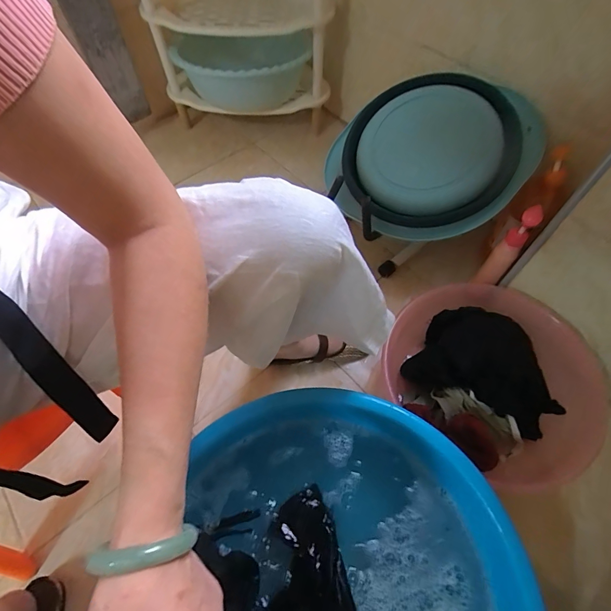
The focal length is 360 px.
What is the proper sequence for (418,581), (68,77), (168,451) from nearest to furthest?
(68,77)
(168,451)
(418,581)

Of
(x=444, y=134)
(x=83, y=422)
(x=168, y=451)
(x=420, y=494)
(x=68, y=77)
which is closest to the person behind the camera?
(x=68, y=77)

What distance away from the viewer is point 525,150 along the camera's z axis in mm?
750

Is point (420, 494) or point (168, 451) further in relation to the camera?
point (420, 494)

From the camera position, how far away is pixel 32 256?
344 millimetres

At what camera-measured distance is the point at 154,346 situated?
240 millimetres

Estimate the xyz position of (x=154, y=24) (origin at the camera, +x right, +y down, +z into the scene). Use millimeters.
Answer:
(-364, -676, 863)

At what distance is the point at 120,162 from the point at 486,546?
600 millimetres

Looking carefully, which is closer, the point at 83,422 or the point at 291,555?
the point at 83,422

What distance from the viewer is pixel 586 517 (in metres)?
0.619

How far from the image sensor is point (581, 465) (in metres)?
0.512

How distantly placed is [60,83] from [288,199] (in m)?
0.163

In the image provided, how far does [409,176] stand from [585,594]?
73.6cm

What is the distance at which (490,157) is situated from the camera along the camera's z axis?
698 mm

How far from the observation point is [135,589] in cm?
21.2

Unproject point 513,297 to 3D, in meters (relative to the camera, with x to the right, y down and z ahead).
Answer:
(0.391, -0.014, 0.674)

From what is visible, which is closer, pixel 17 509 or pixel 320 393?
pixel 320 393

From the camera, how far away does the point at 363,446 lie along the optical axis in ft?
1.780

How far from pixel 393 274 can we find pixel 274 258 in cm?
59.0

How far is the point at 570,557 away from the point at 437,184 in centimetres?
67.6

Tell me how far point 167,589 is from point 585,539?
70.4 cm

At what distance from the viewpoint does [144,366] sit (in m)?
0.237

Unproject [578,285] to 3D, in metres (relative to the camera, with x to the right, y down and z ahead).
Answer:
(0.461, -0.034, 0.606)
